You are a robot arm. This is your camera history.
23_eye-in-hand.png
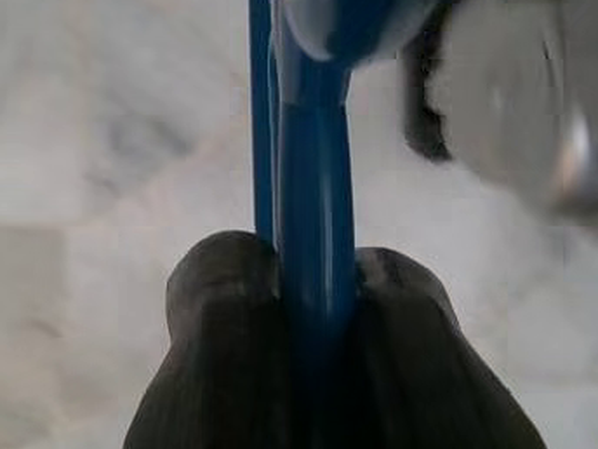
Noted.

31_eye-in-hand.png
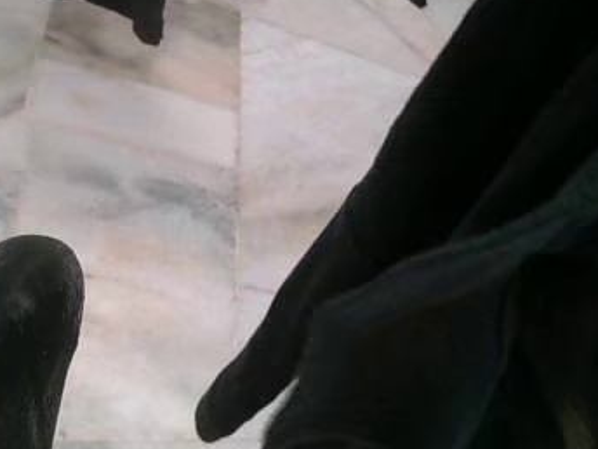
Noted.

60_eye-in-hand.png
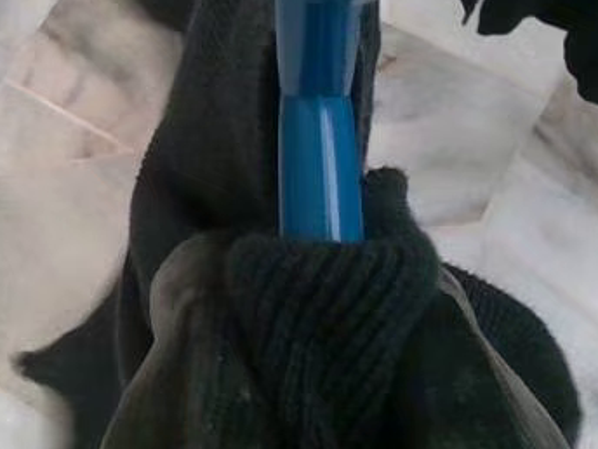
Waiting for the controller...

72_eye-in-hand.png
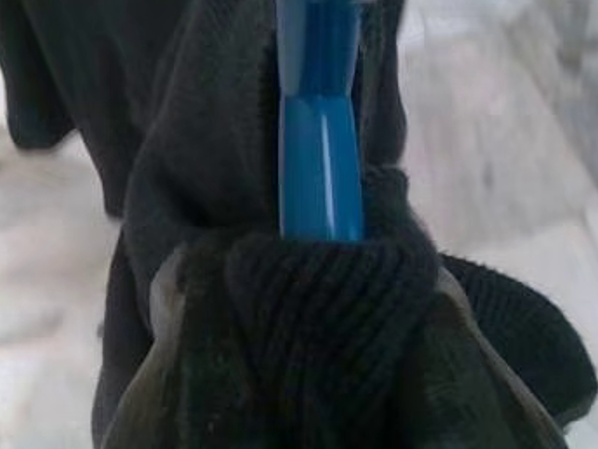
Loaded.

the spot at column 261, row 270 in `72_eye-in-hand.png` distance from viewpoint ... 68 mm.
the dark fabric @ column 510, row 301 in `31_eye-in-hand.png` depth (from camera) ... 94 mm.
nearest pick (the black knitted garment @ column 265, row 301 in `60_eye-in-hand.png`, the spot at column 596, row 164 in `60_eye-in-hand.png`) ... The black knitted garment @ column 265, row 301 in `60_eye-in-hand.png`.
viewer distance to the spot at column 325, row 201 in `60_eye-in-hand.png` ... 73 mm.
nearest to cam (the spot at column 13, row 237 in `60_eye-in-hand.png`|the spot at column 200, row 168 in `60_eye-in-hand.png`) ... The spot at column 200, row 168 in `60_eye-in-hand.png`.
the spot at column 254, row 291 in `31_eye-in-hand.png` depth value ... 883 mm.
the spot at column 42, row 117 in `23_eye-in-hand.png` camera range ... 608 mm.
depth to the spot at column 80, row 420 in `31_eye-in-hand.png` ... 735 mm.
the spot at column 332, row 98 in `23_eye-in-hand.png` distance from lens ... 76 mm.
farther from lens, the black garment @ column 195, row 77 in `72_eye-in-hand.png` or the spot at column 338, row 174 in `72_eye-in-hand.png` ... The black garment @ column 195, row 77 in `72_eye-in-hand.png`.
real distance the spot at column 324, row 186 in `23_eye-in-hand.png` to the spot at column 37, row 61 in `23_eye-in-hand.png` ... 581 mm.
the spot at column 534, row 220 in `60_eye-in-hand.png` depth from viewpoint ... 833 mm.
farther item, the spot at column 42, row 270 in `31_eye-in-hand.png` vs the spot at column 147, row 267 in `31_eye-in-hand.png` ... The spot at column 147, row 267 in `31_eye-in-hand.png`.
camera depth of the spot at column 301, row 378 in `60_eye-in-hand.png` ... 59 mm.
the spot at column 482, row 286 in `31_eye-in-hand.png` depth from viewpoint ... 90 mm.
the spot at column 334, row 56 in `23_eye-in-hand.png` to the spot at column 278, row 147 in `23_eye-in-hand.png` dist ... 14 mm.
